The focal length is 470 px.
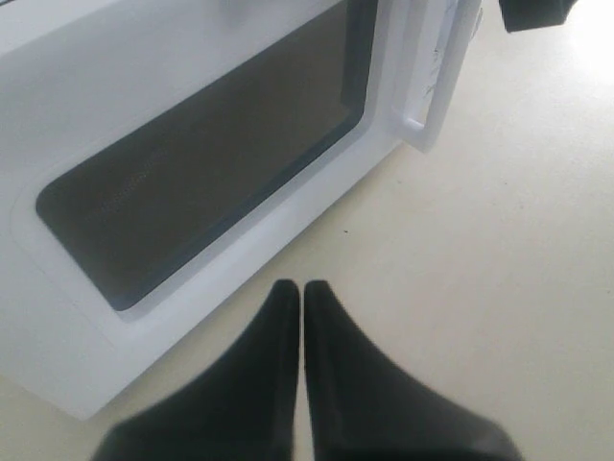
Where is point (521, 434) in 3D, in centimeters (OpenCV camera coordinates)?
(14.5, 15.1, 32.0)

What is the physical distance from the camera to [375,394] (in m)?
0.065

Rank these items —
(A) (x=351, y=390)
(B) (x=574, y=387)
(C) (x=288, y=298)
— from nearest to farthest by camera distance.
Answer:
(A) (x=351, y=390), (C) (x=288, y=298), (B) (x=574, y=387)

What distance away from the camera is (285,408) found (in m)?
0.063

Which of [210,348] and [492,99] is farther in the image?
[492,99]

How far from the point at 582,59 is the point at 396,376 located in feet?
1.990

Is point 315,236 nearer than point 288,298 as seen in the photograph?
No

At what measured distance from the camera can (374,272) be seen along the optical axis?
1.302 ft

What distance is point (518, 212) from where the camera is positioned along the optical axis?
1.400 feet

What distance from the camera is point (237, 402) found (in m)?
0.063

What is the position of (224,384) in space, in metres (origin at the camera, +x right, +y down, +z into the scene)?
(-0.012, 0.025, 0.069)

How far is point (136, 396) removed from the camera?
0.344m

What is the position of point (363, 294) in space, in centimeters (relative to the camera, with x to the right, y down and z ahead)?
(4.7, 6.9, 38.5)

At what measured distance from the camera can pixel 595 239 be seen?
0.407m

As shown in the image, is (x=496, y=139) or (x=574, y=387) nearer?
(x=574, y=387)

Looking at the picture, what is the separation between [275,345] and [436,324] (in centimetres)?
31.2

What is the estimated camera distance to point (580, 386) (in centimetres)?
33.6

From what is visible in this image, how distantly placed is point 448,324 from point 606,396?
0.113 m

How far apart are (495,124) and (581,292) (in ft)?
0.638

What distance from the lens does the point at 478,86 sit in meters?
0.532

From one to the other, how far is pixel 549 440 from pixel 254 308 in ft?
0.738

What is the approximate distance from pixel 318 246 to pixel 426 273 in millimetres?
93

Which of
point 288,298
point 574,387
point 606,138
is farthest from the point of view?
point 606,138
